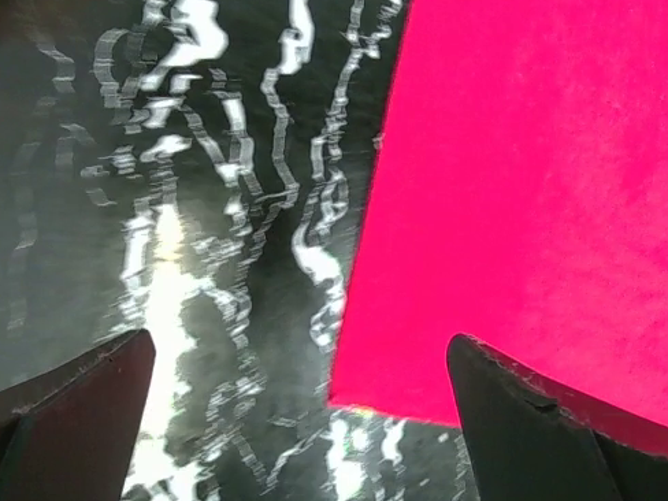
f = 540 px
Can you measure pixel x=132, y=307 to pixel x=184, y=122 in cm?
Close to 10.5 centimeters.
What depth would a depth sensor at the camera report for pixel x=103, y=214 in cm?
28.6 centimeters from the camera.
Need depth of pixel x=589, y=226 from the camera. I need it in cm.
Roughly 31.4 centimeters from the viewpoint.
What is the distance between the camera and pixel x=184, y=122 in cm?
About 28.8 centimeters from the camera.
Is it pixel x=570, y=500 or pixel x=446, y=389 that's closer to the camera?
Pixel x=570, y=500 is closest.
Distance between pixel x=570, y=500 and pixel x=589, y=226 please
I need it in cm.
Roughly 26.2 centimeters.
depth of pixel x=303, y=62
I need it in cm.
Roughly 29.3 centimeters.
distance camera pixel x=132, y=307
I need it in cm.
Its depth is about 29.1 centimeters.
